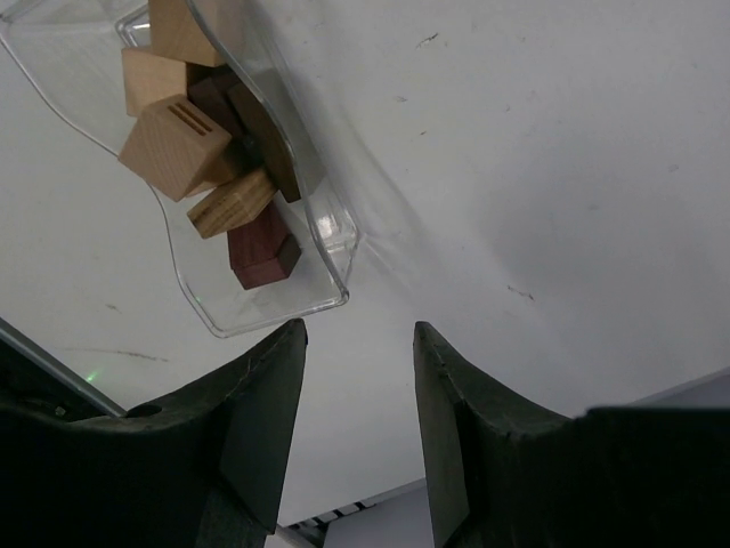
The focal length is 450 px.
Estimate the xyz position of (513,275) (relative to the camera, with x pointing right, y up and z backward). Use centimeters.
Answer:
(8.3, -0.2, -26.6)

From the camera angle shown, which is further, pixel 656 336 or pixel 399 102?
pixel 656 336

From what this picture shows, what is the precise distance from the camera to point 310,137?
238mm

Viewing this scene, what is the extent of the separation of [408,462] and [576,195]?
0.832 feet

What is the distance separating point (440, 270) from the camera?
0.889 ft

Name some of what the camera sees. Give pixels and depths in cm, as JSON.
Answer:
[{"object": "blocks", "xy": [183, 143], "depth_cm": 18.5}]

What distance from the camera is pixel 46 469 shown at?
38 mm

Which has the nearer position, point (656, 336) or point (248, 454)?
point (248, 454)

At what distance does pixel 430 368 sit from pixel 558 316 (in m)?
0.204

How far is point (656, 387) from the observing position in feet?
0.973

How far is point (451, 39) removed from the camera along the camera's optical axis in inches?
8.07

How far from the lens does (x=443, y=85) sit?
21.6 cm

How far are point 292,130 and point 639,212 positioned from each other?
0.189 m

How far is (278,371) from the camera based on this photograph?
11.0 cm

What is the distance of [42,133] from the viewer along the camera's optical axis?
0.847ft

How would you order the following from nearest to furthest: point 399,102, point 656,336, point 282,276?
point 399,102 < point 282,276 < point 656,336

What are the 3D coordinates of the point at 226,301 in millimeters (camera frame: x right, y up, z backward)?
(-101, -21, -307)

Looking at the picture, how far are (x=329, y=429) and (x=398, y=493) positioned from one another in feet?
0.339
